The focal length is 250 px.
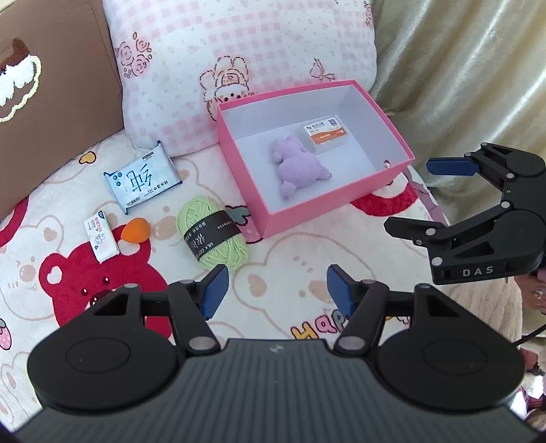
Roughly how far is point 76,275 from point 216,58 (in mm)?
438

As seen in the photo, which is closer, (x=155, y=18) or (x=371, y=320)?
(x=371, y=320)

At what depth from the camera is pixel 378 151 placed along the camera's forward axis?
468mm

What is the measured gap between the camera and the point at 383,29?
1.976ft

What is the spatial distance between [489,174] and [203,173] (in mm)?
415

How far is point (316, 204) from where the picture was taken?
35.5cm

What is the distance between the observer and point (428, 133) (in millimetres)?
660

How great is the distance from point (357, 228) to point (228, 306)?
0.845 ft

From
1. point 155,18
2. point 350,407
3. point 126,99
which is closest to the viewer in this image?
point 350,407

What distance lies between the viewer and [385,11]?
1.843 feet

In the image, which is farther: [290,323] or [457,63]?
[457,63]

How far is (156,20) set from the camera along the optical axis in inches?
11.31

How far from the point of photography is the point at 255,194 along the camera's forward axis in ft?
1.094

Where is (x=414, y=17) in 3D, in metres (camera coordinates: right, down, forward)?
(0.411, -0.572, 0.502)

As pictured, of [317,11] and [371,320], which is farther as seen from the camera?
[317,11]

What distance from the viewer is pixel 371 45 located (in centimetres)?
52.0

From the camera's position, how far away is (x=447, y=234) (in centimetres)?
13.7

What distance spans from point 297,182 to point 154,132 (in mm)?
259

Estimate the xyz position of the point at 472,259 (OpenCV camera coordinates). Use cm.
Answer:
(11.5, 2.9, 11.3)

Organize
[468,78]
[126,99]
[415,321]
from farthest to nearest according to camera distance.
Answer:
[468,78] > [126,99] > [415,321]

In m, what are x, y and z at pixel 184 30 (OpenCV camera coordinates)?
(-0.148, -0.294, 0.320)

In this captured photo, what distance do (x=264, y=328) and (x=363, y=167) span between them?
0.358 m

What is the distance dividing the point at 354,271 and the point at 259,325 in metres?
0.181
